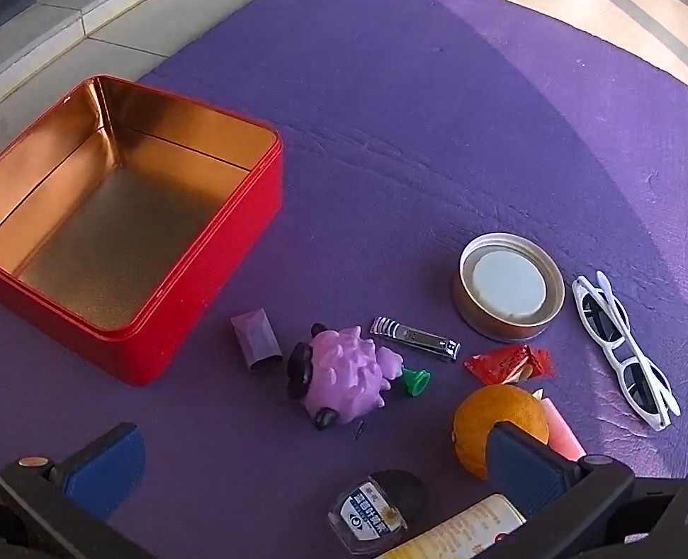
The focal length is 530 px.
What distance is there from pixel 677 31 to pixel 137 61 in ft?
3.17

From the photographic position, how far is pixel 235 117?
353 millimetres

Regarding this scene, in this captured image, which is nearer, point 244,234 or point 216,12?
point 244,234

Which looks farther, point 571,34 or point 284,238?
point 571,34

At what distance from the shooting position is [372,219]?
39.2 centimetres

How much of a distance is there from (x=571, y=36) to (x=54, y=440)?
0.74m

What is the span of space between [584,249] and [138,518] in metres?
0.38

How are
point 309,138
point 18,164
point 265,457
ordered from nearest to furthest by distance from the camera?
1. point 265,457
2. point 18,164
3. point 309,138

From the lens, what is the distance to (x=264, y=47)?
52.1 cm

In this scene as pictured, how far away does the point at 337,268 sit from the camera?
0.36 m

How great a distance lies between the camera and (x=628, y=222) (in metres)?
0.43

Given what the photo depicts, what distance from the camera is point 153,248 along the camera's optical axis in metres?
0.36

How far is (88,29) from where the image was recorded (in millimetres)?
552

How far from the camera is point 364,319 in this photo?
0.34 metres

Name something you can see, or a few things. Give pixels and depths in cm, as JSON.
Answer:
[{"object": "mat", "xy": [500, 127], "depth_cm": 47.8}]

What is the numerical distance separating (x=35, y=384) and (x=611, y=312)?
38.9cm

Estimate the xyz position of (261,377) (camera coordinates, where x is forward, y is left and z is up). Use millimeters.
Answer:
(311, 49, -59)

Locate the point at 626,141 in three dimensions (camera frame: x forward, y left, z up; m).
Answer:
(0.501, -0.304, 0.150)
